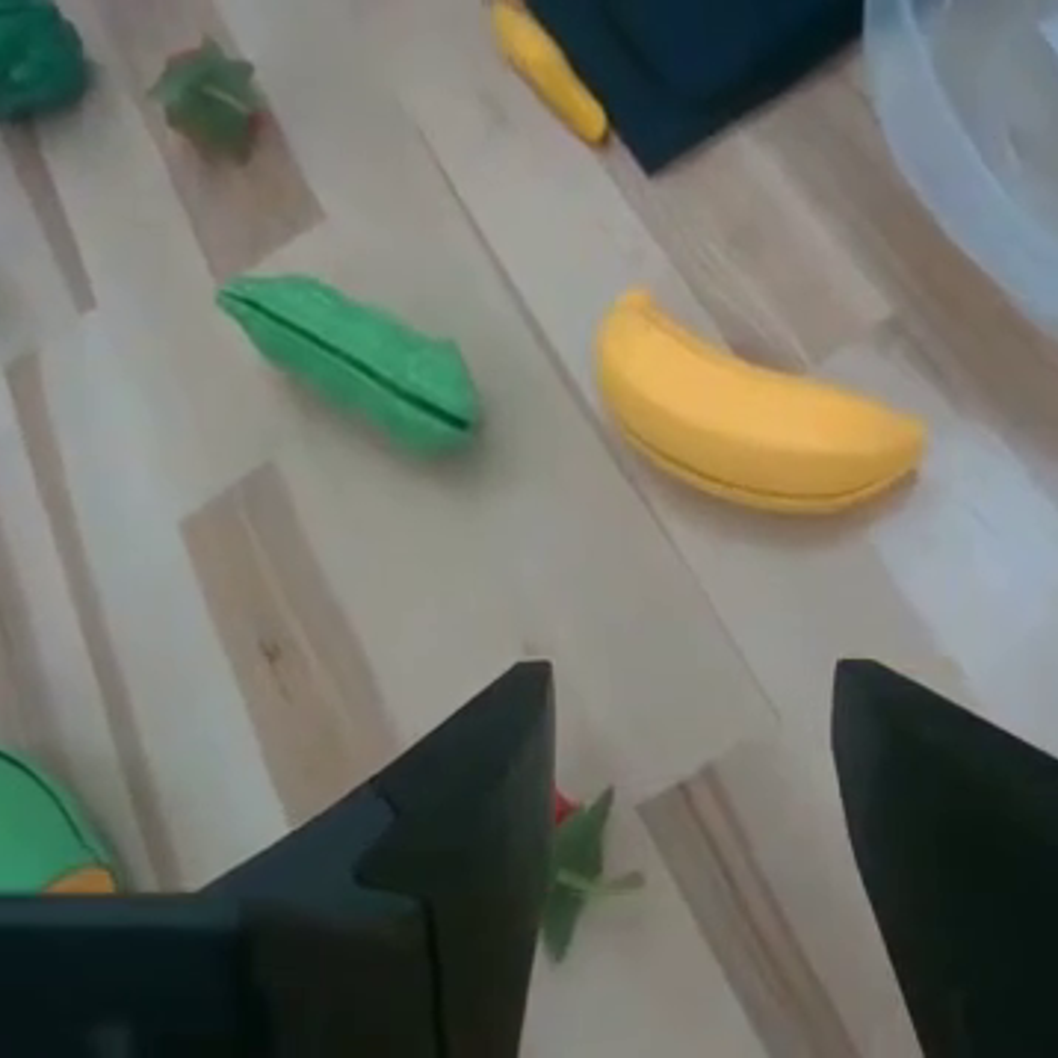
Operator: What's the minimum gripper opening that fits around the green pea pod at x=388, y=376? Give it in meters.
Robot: Best guess: 0.030 meters.
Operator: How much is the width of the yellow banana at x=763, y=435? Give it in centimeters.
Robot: Approximately 3.4 centimeters.
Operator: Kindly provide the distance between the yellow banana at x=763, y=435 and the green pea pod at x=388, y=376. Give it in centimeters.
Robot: Around 11.0 centimeters.
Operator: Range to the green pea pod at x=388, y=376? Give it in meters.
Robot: 0.277 meters.
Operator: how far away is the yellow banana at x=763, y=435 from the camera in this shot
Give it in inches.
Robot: 9.4 inches from the camera.
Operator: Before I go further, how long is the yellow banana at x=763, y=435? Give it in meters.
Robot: My estimate is 0.084 meters.
